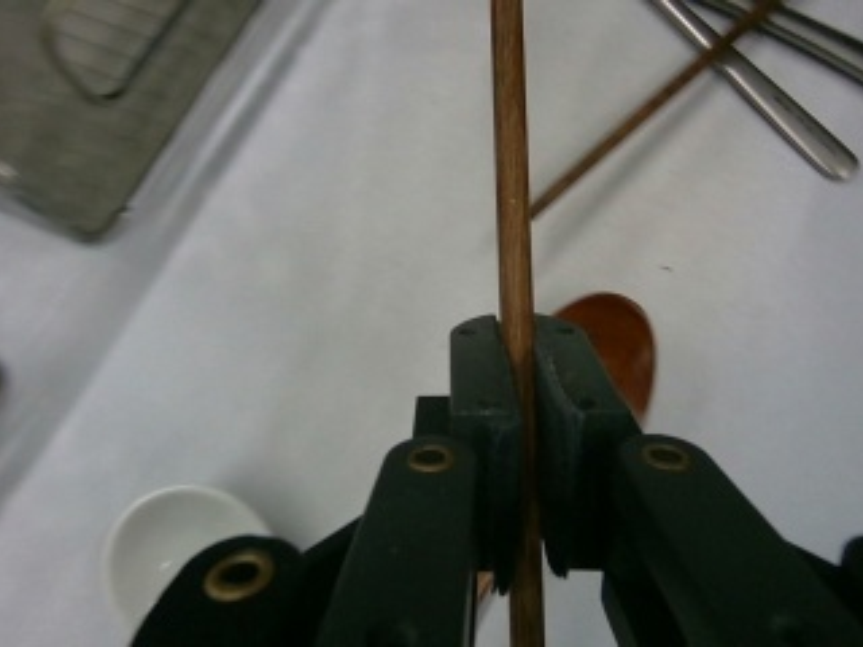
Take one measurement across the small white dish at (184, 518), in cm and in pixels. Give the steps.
Real span ≈ 3.7 cm
Opposite edges: (105, 586), (230, 496)
Span in pixels = sqrt((230 - 105)^2 + (586 - 496)^2) = 154 px
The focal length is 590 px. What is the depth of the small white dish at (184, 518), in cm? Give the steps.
Distance = focal length * real span / span in pixels = 590 * 3.7 / 154 = 14.2 cm
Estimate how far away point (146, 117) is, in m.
0.190
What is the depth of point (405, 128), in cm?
20.9
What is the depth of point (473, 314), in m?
0.188
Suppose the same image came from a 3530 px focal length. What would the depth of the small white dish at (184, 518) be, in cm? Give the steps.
Distance = focal length * real span / span in pixels = 3530 * 3.7 / 154 = 84.8 cm
